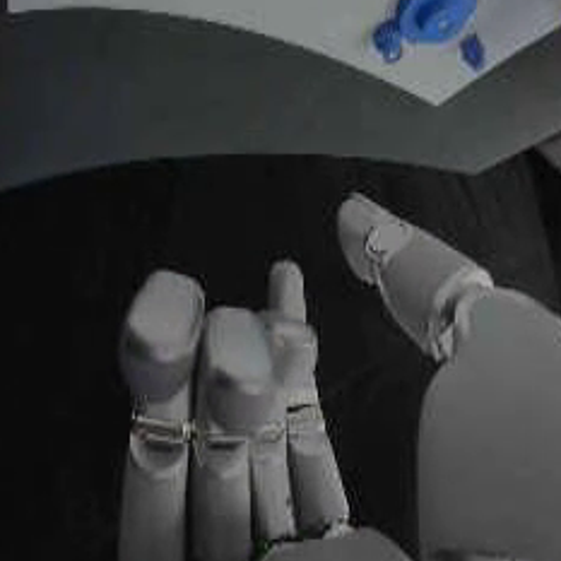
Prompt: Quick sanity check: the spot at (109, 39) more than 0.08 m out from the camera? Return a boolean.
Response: True

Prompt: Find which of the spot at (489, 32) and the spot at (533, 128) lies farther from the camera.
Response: The spot at (533, 128)

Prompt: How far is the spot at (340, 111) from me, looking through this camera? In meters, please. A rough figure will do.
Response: 0.33 m

